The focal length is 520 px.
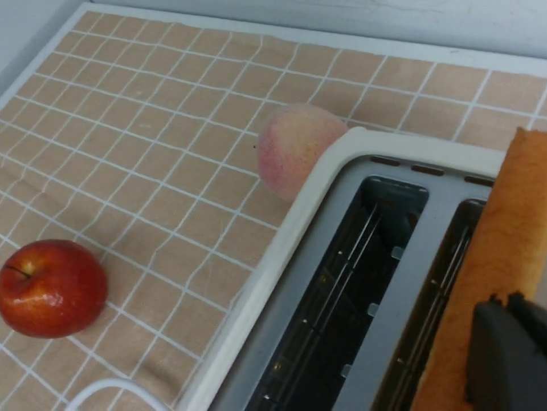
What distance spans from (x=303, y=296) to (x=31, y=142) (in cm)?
56.6

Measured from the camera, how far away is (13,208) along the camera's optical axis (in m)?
0.598

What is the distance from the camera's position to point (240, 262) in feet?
1.392

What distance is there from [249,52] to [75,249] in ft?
0.909

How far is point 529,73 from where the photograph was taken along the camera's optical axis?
1.306ft

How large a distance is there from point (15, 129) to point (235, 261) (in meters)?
0.421

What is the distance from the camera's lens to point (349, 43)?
1.659 feet

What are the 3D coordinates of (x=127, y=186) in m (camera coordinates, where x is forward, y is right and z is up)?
(0.538, -0.149, 0.019)

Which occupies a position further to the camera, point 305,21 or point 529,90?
point 305,21

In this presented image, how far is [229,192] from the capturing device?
47.5cm

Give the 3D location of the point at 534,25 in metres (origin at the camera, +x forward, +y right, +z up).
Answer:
(0.385, 0.198, 0.136)

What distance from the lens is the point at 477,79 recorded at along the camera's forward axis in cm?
41.9

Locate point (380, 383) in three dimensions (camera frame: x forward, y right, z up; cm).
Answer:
(16.4, 3.4, -5.7)

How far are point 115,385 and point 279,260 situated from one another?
0.269 meters

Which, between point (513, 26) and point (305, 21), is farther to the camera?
point (305, 21)

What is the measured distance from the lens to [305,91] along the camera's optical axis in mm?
498

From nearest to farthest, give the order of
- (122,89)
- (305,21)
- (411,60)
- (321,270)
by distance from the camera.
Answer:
(321,270), (411,60), (305,21), (122,89)

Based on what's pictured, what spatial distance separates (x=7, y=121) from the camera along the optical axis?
70.7 centimetres

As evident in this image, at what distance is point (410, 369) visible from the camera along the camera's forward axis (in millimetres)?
172

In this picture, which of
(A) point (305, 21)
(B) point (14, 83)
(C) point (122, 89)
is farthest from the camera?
(B) point (14, 83)

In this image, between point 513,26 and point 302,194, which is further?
point 513,26

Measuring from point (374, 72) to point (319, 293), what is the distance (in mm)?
323

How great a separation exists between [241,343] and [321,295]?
0.118ft
